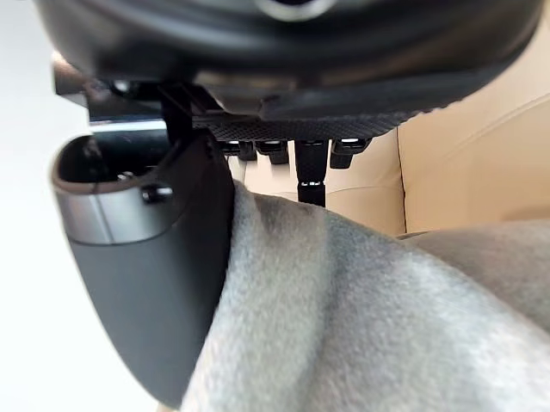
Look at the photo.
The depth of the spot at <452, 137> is 41 cm.
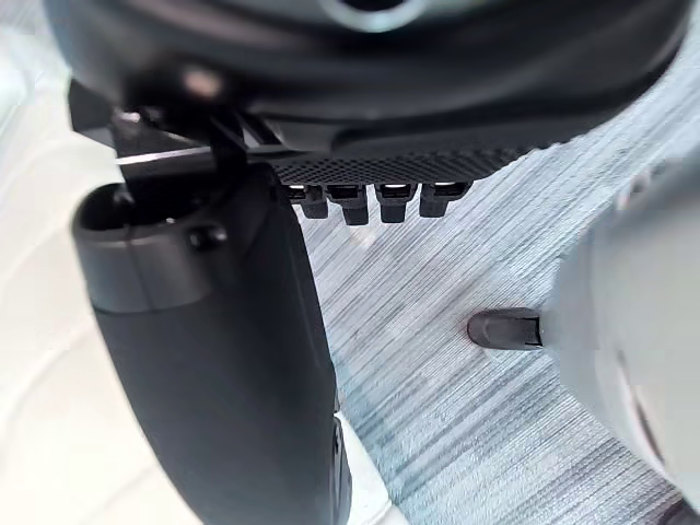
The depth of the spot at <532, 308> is 56 cm.
